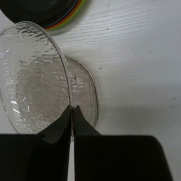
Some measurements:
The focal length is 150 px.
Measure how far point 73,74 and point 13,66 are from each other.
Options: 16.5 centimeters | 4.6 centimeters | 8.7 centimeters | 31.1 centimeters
8.7 centimeters
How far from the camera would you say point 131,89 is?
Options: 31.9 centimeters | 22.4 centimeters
22.4 centimeters
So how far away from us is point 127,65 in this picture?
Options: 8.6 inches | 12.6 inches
8.6 inches
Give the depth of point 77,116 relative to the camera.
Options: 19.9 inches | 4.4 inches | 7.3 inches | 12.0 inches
4.4 inches
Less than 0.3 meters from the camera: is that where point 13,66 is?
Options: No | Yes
Yes
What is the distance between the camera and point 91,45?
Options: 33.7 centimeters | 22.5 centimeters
22.5 centimeters
